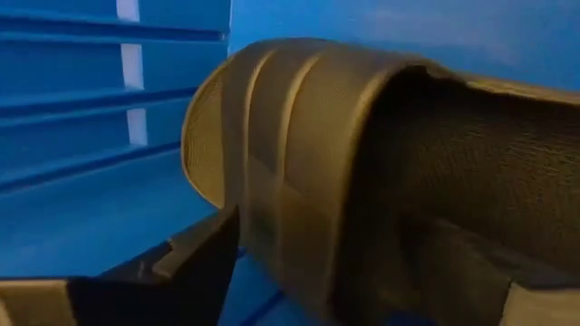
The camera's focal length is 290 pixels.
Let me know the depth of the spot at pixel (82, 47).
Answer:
119 millimetres
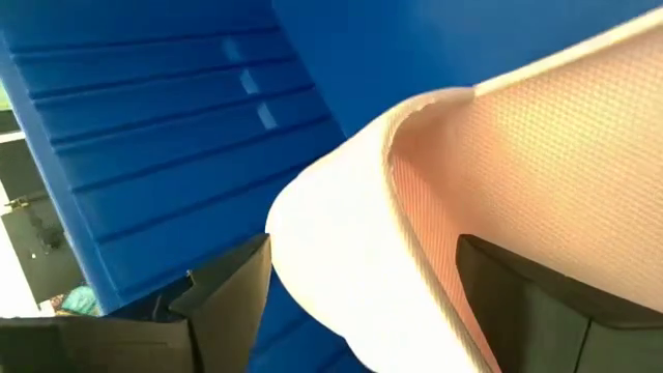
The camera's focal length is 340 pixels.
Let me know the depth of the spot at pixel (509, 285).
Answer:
78 millimetres
